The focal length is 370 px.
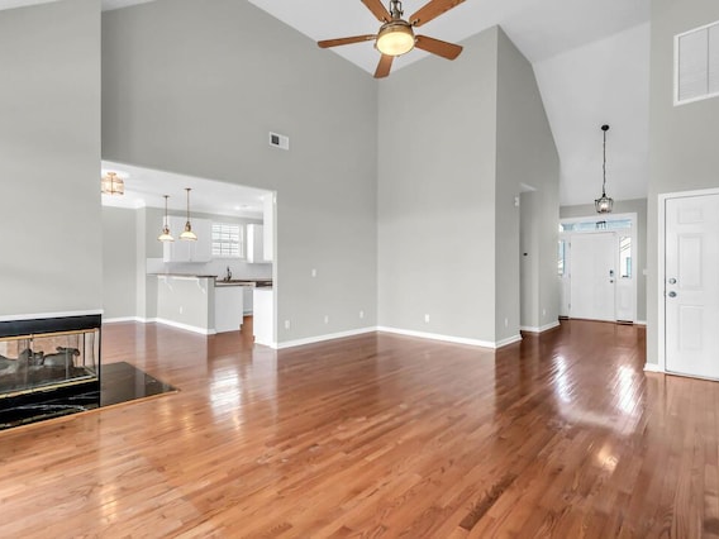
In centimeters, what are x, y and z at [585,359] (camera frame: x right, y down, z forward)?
(308, 123, 499)

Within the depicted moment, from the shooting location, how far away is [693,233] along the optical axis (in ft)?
13.6

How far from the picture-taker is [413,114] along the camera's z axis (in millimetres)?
6686

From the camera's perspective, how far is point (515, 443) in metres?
2.64

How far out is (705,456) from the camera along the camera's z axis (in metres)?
2.45

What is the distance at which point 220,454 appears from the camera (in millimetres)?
2485

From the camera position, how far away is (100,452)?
100 inches

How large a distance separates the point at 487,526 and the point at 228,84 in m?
5.58

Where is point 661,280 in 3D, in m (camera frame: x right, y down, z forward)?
(3.58, 0.12, 4.34)

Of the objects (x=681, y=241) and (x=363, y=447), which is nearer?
(x=363, y=447)

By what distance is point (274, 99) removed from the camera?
5.61m

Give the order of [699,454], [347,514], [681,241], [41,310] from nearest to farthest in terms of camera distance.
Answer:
[347,514], [699,454], [41,310], [681,241]

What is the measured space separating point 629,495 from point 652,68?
15.8 ft

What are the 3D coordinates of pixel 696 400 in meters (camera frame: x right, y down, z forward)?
(3.20, 1.24, 3.47)

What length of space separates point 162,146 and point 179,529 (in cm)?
411

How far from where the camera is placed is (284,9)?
17.6 ft

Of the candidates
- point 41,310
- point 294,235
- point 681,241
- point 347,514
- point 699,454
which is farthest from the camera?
point 294,235

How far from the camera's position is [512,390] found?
378cm

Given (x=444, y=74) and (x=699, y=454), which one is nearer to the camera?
(x=699, y=454)

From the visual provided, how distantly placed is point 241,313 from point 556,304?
6.75 m

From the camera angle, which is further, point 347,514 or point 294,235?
point 294,235

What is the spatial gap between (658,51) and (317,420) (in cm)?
564

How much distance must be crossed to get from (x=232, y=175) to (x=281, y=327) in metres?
2.35
